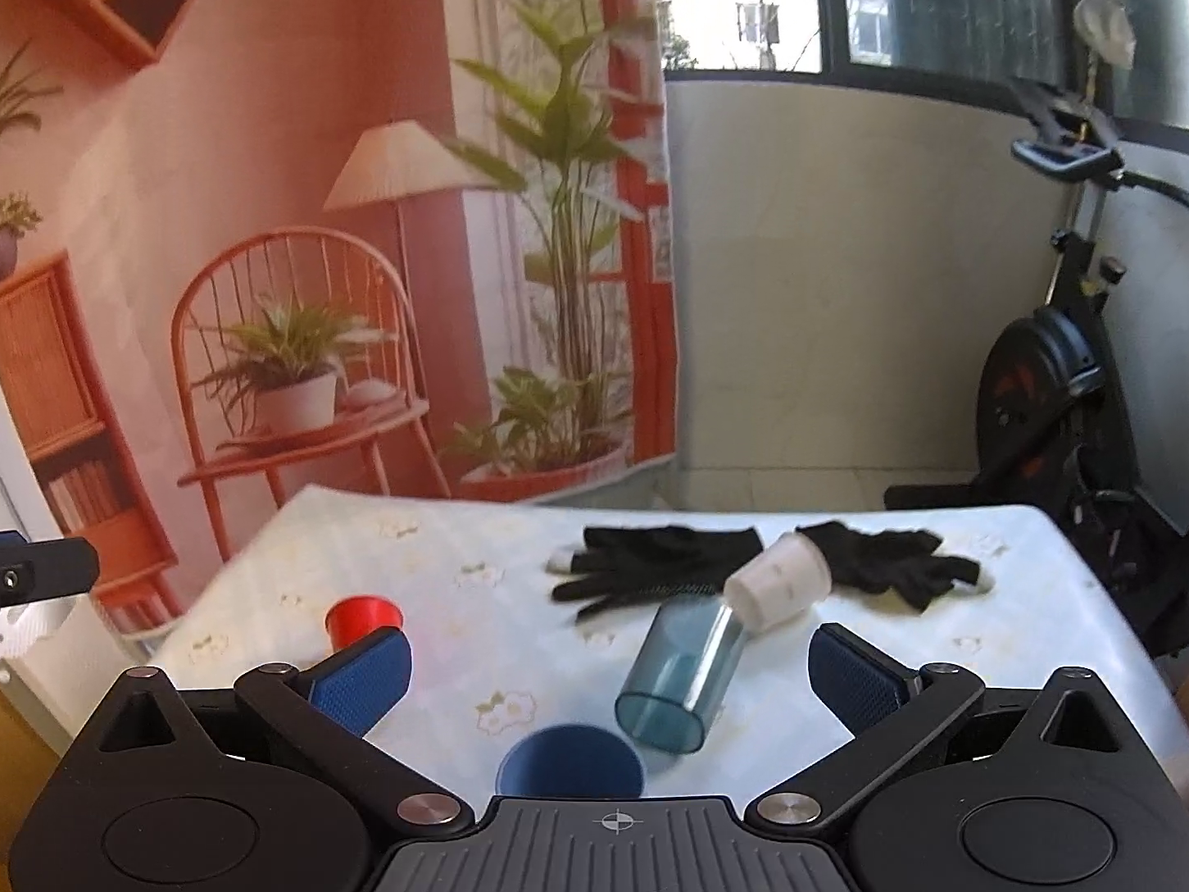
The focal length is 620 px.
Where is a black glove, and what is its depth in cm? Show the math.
Position in the image: (627, 566)
Edges: (577, 575), (760, 539)
Size in the image = √((760 − 577)² + (575 − 539)²) = 187 px
Physical size ≈ 17.2 cm
Distance = focal length × physical size / size in the image = 620 × 17.2 / 187 = 57.0 cm
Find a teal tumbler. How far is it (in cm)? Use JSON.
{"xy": [677, 684], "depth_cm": 36.7}
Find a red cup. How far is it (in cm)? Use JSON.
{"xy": [362, 614], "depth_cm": 43.6}
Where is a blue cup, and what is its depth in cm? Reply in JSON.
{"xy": [581, 762], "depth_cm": 28.3}
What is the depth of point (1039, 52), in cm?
106.5
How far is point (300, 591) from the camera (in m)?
0.551
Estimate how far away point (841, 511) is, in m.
1.469
